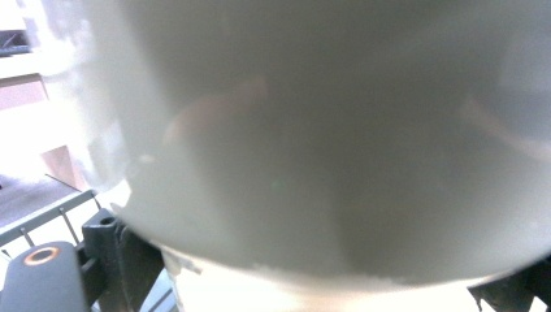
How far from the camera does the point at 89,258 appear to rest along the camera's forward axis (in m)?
0.074

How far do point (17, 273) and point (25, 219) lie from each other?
217mm

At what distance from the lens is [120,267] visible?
0.072 meters

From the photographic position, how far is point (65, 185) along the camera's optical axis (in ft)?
5.717

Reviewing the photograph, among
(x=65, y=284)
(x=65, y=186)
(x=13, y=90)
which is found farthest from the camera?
(x=65, y=186)

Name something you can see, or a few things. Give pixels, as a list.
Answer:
- cup [325,130]

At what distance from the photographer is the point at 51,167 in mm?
1738

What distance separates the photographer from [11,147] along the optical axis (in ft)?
4.192

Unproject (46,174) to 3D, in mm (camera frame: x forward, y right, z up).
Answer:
(1855, -1523, -123)

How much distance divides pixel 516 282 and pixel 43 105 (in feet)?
5.728

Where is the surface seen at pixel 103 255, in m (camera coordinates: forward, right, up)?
(0.073, -0.045, -0.026)

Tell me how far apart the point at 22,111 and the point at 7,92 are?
92mm

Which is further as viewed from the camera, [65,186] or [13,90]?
[65,186]

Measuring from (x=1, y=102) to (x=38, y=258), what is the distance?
5.340ft

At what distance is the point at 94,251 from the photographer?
0.073 metres

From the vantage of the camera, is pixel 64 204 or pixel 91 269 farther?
pixel 64 204

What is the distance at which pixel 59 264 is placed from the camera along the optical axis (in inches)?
2.55

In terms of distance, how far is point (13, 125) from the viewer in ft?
4.142
